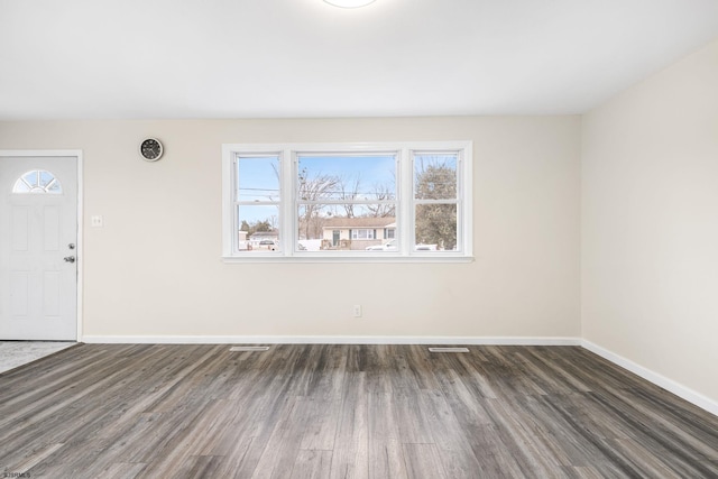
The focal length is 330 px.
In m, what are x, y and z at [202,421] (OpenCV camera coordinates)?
(-1.02, 1.18, 2.17)

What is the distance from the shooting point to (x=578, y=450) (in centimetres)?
187

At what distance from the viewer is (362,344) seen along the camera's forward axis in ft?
12.0

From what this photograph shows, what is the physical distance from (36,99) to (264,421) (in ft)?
12.0

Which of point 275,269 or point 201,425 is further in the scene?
point 275,269

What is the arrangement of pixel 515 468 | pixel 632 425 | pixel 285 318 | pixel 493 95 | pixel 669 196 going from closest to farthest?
1. pixel 515 468
2. pixel 632 425
3. pixel 669 196
4. pixel 493 95
5. pixel 285 318

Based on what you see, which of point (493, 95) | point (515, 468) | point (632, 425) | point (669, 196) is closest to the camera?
point (515, 468)

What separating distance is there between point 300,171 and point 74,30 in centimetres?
215

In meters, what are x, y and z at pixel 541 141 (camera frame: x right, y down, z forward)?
(1.99, -1.07, 3.64)

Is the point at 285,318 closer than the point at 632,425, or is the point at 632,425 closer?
the point at 632,425

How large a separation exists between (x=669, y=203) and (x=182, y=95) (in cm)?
422

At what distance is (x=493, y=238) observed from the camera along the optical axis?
3.67 meters

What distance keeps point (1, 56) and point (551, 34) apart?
153 inches

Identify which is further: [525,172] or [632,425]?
[525,172]

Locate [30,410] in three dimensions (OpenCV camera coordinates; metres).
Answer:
(-2.27, 1.18, 2.30)

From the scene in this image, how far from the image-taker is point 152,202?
375 centimetres

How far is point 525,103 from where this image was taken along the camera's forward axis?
3.30 metres

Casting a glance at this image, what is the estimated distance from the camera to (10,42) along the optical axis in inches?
88.8

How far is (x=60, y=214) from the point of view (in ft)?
12.3

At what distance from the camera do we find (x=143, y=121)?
374cm

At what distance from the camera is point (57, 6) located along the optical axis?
1904 millimetres

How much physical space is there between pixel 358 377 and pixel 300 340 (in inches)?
43.2

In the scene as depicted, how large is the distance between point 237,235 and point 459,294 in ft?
8.60
